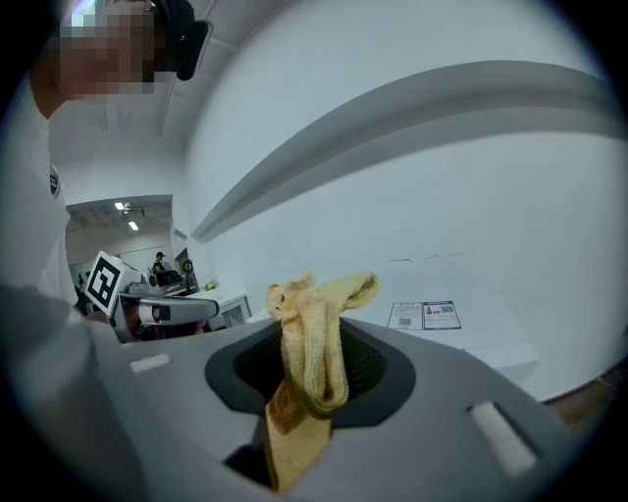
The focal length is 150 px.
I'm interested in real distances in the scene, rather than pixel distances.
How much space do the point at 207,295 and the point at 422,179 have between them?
183.4 cm

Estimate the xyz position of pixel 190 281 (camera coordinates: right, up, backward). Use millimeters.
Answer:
(-1806, -522, -1797)

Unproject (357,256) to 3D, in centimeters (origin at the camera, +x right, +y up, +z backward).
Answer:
(17.4, -3.8, -56.3)

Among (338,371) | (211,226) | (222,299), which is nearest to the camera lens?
(338,371)

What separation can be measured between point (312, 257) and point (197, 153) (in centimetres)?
170.3

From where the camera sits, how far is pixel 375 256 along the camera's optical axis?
520mm

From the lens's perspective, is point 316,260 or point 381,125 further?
point 316,260

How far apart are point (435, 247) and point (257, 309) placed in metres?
1.237

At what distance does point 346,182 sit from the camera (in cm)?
54.1

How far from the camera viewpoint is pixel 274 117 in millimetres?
495

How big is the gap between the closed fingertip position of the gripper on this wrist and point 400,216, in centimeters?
47.8

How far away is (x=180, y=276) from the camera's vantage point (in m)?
2.927

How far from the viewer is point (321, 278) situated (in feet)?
2.249

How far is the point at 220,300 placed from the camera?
1109 mm

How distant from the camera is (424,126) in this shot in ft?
1.100

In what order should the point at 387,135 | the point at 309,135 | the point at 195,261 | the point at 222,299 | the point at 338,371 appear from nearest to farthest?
the point at 338,371 < the point at 387,135 < the point at 309,135 < the point at 222,299 < the point at 195,261

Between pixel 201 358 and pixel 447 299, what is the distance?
610mm

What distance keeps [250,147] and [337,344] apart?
82.3 cm

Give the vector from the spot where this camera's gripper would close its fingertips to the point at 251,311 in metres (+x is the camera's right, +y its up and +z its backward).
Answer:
(-0.543, -0.528, -1.106)

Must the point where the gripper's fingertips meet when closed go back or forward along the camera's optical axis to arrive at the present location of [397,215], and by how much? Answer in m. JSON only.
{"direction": "forward", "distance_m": 0.346}

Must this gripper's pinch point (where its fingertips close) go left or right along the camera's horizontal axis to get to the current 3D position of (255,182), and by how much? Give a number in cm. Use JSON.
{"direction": "left", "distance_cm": 32.3}

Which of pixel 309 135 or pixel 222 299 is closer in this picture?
pixel 309 135

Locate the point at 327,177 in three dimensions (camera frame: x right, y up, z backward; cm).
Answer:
(5.9, 28.9, -58.8)

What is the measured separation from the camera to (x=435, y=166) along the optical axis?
0.350 m

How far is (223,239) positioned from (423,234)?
1573mm

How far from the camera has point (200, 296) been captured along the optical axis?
127.4 cm

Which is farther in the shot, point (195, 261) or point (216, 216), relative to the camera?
point (195, 261)
